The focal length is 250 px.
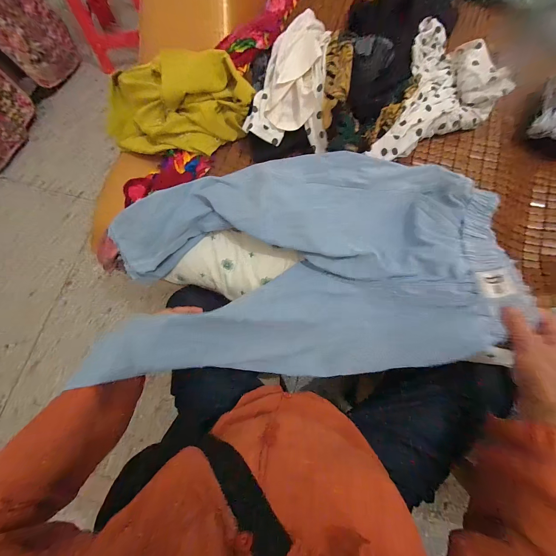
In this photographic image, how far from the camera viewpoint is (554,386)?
306mm

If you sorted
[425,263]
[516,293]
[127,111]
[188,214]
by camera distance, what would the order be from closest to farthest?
1. [516,293]
2. [425,263]
3. [188,214]
4. [127,111]

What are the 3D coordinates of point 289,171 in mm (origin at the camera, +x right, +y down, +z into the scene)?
(23, -208, 496)

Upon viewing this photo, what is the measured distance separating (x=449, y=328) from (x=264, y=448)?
31.8 centimetres

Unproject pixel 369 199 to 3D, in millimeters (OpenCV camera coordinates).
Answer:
(177, -152, 492)

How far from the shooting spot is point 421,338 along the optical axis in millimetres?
406

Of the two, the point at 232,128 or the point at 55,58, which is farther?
the point at 55,58

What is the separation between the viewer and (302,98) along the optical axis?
502 mm

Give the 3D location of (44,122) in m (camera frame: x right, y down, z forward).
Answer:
(-1.082, -0.722, 1.174)

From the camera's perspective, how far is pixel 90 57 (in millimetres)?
1238

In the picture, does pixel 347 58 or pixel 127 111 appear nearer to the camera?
pixel 347 58

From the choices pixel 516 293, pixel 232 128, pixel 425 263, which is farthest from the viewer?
pixel 232 128

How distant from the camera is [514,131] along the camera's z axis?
542 millimetres

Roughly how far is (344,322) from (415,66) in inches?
22.33

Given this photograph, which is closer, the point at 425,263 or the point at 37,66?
the point at 425,263

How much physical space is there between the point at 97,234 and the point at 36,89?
1118mm

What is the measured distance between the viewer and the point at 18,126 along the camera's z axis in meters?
1.098

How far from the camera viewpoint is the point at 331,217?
0.468m

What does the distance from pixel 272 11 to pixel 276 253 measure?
62.1 cm

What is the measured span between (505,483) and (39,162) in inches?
70.48

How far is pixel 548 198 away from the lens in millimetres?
515

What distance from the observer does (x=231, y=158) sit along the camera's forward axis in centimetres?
57.3

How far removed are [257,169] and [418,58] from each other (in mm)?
414
